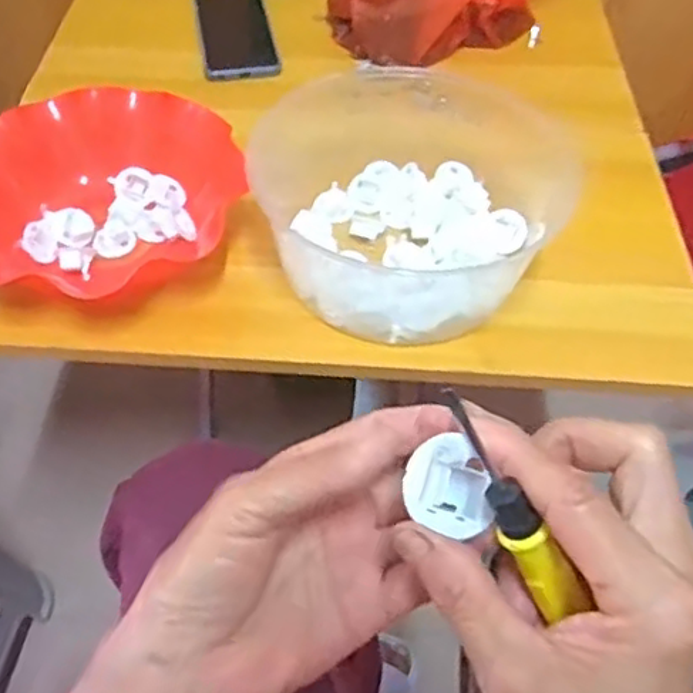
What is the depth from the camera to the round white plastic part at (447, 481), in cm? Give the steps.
Edges: (454, 431), (454, 541)
Actual size across the line of sight ≈ 3.5 cm
Size in pixels = 541 − 431 = 110 px
Focal length ≈ 800 px
Depth = focal length × actual size / size in pixels = 800 × 3.5 / 110 = 25.5 cm
